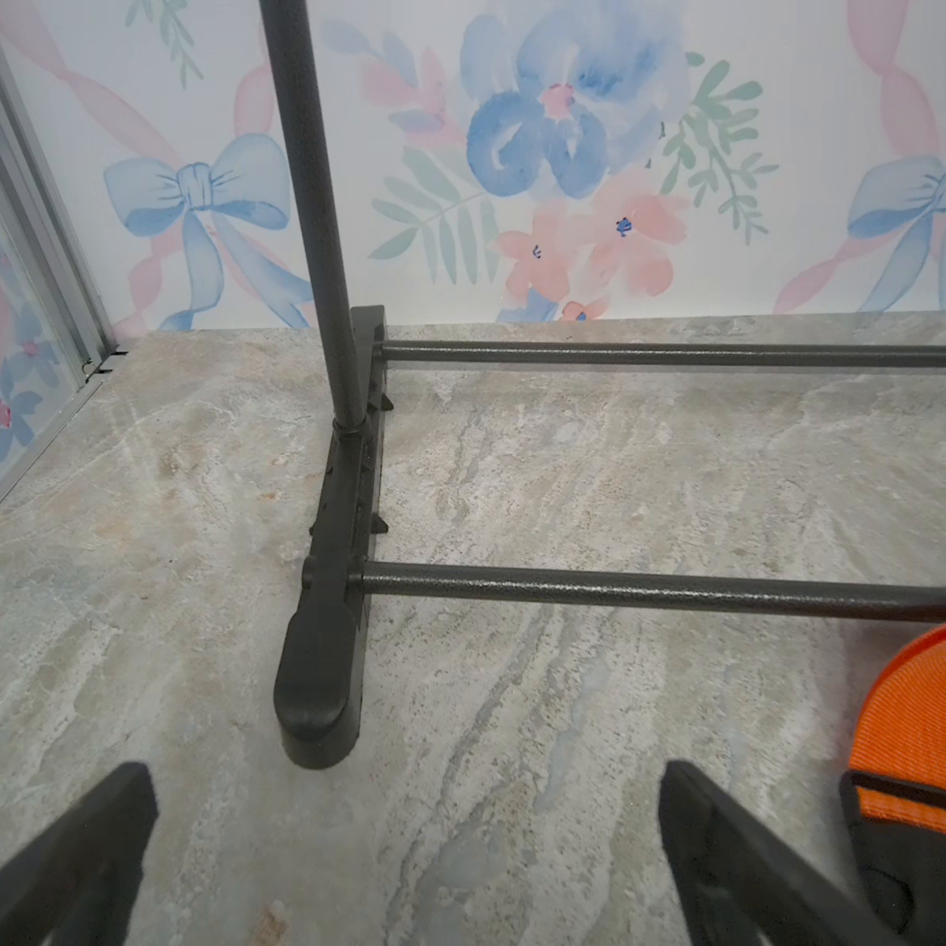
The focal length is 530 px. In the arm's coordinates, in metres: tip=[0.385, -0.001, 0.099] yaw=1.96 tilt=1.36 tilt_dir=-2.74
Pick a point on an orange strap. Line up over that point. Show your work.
Orange strap: at (915, 743)
Going straight down, the gripper lands at: (426, 931)
Gap right in the picture ≈ 0.162 m
Gap up in the picture ≈ 0.043 m
Picture right, in the arm's axes = (cos(yaw), sin(yaw)) = (cos(1.96), sin(1.96)) = (-0.379, 0.925)
Picture up, in the arm's axes = (-sin(yaw), cos(yaw)) = (-0.925, -0.379)
Move = gap right · picture right + gap up · picture up = 0.162 · (-0.379, 0.925) + 0.043 · (-0.925, -0.379) = (-0.101, 0.134) m
Target = tip + move = (0.385, -0.001) + (-0.101, 0.134) = (0.284, 0.133) m
Length of the move = √((-0.101)² + 0.134²) = 0.168 m
Lined up before the move (within 0.02 m)? 0.168 ≥ 0.02, so no
